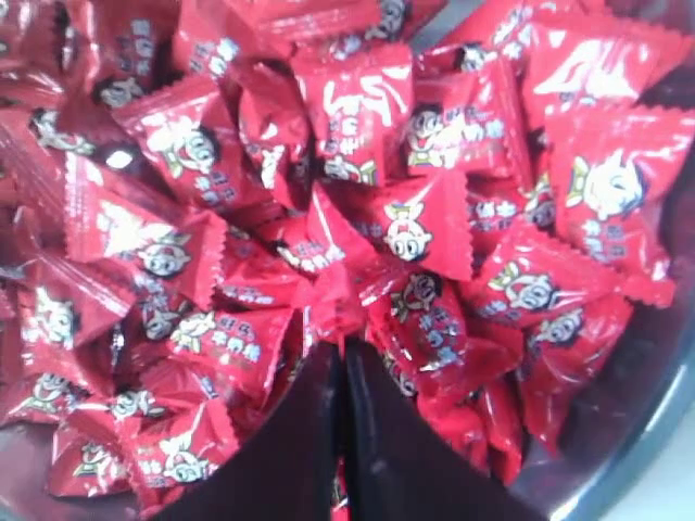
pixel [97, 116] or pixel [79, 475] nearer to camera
pixel [97, 116]

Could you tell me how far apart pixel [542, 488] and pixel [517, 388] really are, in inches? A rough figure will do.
1 inch

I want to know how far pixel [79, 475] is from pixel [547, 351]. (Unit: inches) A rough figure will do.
6 inches

